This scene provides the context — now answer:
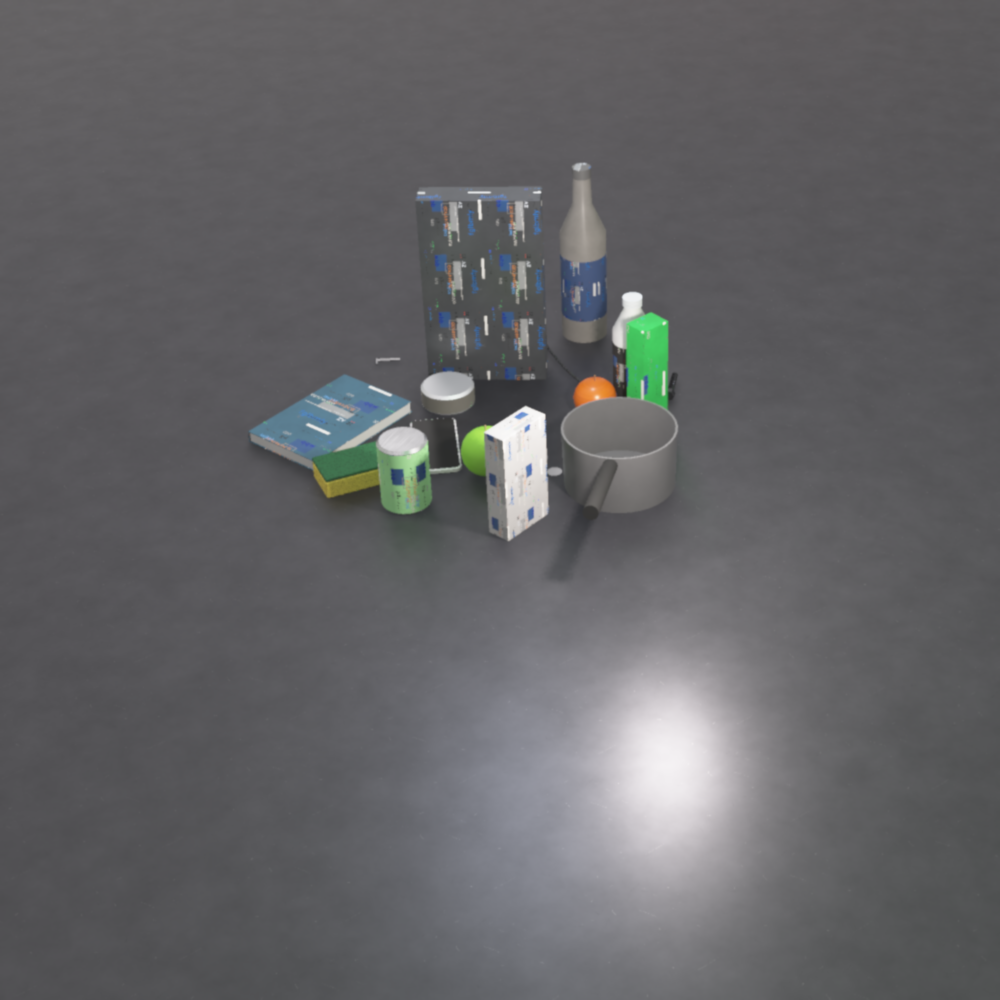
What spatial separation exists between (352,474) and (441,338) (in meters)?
0.347

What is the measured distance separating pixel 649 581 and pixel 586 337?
674 millimetres

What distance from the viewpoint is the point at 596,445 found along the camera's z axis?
2.759 metres

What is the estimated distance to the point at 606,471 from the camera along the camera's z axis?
2.545 m

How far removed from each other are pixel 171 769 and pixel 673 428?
90.3 cm

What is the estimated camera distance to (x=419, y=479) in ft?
8.630

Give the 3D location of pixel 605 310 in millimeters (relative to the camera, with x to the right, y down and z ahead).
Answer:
(176, -317, 3049)

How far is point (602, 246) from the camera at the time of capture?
9.760 feet

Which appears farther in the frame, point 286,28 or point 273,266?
point 286,28

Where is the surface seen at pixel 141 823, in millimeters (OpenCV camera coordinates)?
(-424, 382, 2153)

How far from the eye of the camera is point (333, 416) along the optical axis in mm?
2861

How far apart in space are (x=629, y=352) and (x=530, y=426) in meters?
0.297

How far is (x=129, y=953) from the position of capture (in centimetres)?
198.7

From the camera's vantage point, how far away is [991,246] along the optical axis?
328.3 centimetres

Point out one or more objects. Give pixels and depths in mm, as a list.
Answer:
- book [330, 420]: 2851 mm
- can [447, 393]: 2872 mm

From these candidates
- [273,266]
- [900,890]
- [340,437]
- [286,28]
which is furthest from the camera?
[286,28]

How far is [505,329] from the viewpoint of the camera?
9.564 ft

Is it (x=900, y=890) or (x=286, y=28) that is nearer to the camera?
(x=900, y=890)
